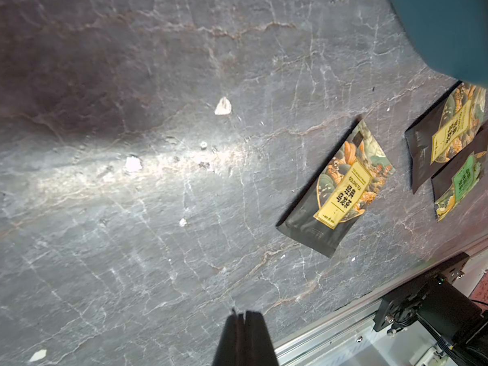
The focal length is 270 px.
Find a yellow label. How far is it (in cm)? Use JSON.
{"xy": [351, 186], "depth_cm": 20.4}
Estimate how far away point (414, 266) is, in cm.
37.2
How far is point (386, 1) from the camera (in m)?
0.147
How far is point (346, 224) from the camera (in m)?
0.231
